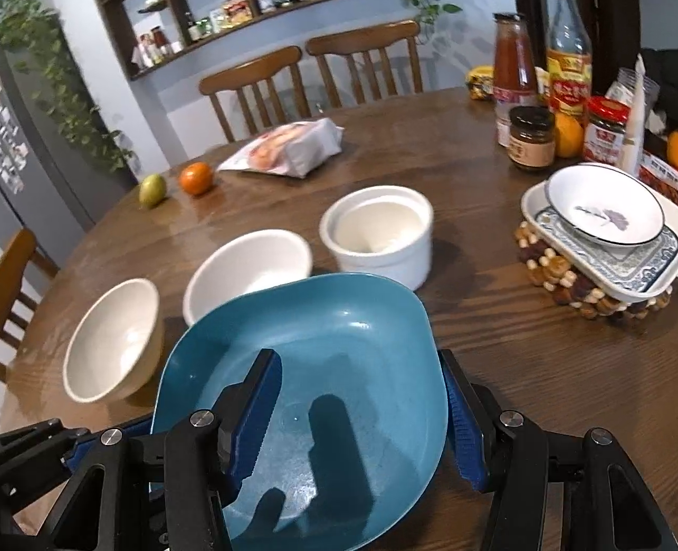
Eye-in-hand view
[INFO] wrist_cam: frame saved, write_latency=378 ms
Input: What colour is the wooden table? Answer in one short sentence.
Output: The wooden table is brown.
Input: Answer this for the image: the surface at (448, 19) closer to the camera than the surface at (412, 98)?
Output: No
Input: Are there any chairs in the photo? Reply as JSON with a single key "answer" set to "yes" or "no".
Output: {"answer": "yes"}
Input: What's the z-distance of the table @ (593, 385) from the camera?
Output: That's 16.3 centimetres.
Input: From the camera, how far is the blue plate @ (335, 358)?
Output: It's roughly 15.0 centimetres from the lens.
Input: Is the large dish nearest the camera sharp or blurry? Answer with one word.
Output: Sharp
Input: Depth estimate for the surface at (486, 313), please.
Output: That's 23.0 centimetres.
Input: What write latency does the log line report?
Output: 378 ms
